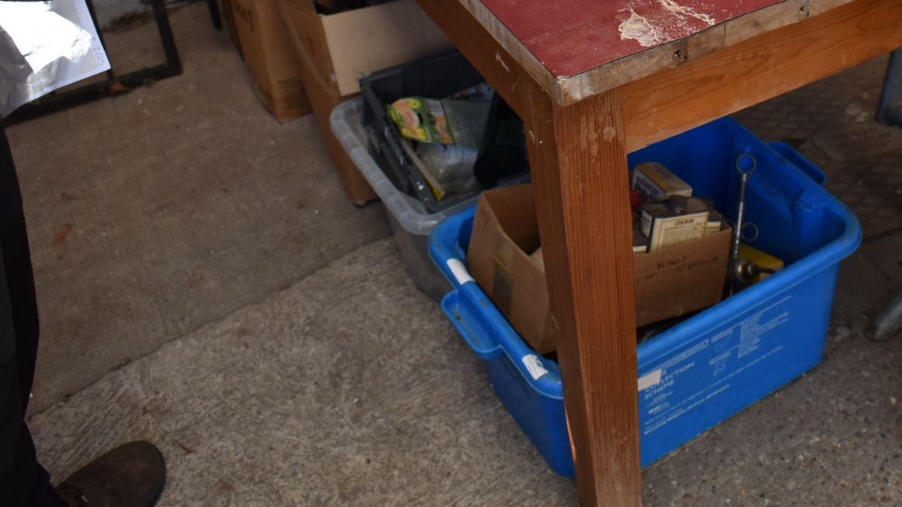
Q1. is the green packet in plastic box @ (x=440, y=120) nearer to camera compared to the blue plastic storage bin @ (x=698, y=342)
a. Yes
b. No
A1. b.

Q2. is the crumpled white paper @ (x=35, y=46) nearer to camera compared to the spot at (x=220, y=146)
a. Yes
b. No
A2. a.

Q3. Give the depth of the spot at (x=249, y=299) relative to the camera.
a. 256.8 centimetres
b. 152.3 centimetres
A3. a.

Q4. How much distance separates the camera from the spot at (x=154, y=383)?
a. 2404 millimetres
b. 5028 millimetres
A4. a.

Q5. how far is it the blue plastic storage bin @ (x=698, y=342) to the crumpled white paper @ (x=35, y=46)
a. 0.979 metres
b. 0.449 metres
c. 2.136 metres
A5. a.

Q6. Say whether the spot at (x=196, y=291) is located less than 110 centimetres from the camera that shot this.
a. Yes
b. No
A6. b.

